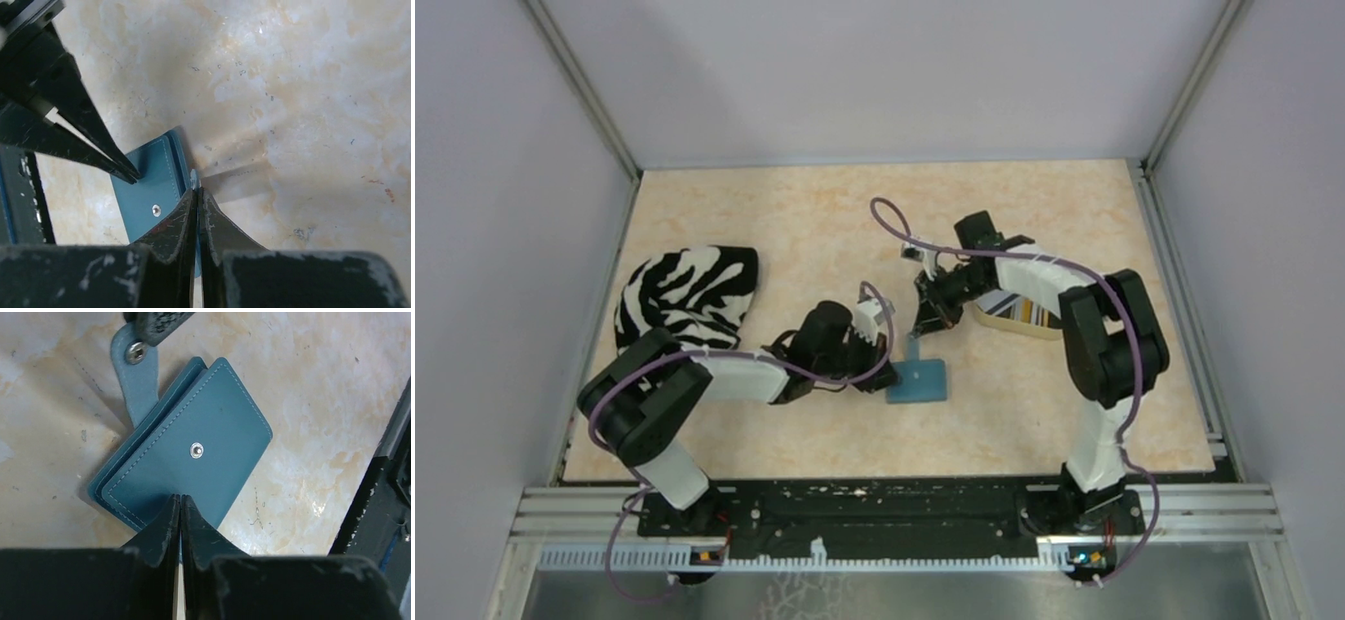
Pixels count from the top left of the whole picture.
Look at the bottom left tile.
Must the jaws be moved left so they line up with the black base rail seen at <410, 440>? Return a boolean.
False
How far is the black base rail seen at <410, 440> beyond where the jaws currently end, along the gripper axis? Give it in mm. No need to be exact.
142 millimetres
